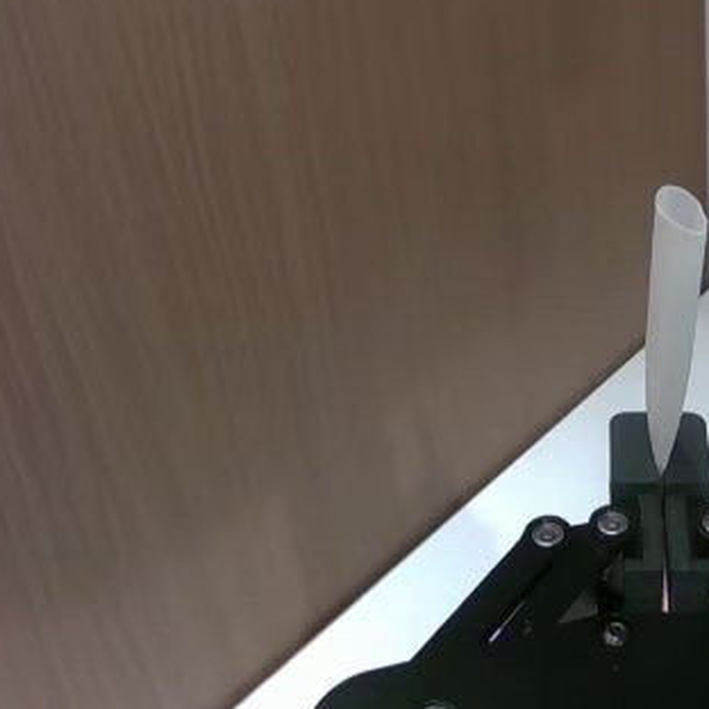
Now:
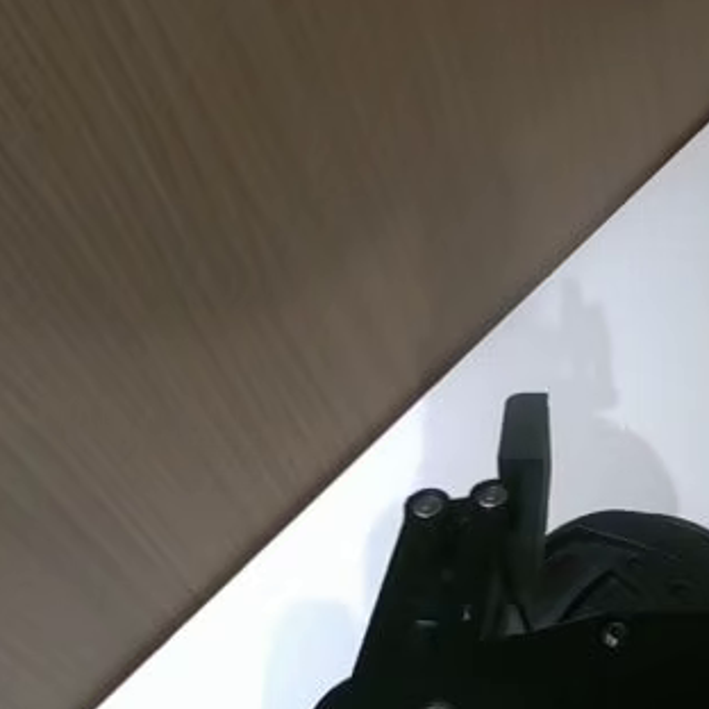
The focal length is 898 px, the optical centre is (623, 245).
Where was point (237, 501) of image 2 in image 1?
out of view
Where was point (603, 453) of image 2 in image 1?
out of view
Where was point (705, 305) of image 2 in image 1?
hidden
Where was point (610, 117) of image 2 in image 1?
[479, 399]
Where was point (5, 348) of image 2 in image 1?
out of view
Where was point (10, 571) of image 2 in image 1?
out of view
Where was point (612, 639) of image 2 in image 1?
on the gripper
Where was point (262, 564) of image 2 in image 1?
out of view
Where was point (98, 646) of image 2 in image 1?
out of view
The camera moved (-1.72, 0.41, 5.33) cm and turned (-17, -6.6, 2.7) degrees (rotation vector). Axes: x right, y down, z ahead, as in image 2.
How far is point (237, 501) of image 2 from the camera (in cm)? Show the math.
In image 1: out of view, so can't triangulate
Estimated depth ≈ 40.6 cm
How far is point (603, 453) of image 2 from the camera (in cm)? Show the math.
In image 1: out of view, so can't triangulate
Estimated depth ≈ 43.5 cm
